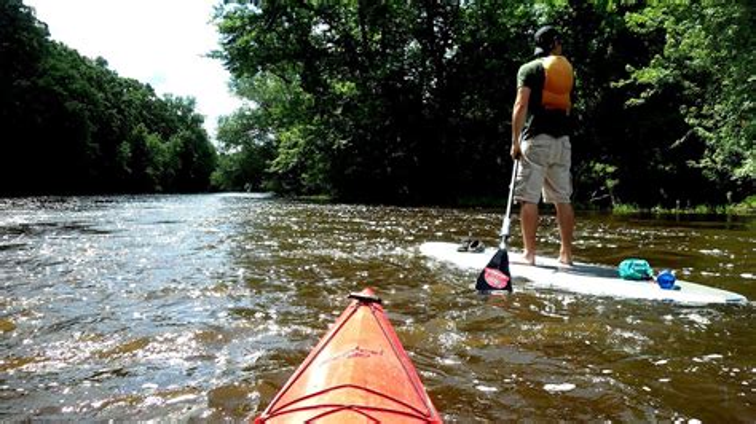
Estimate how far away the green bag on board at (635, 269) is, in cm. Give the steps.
Edges: (617, 268), (653, 271)
True size ~ 35.4 cm
Size in the image = sqrt((653 - 617)**2 + (271 - 268)**2) = 36 px
Focal length ~ 600 px
Depth = focal length * true size / size in the image = 600 * 35.4 / 36 = 590.0 cm
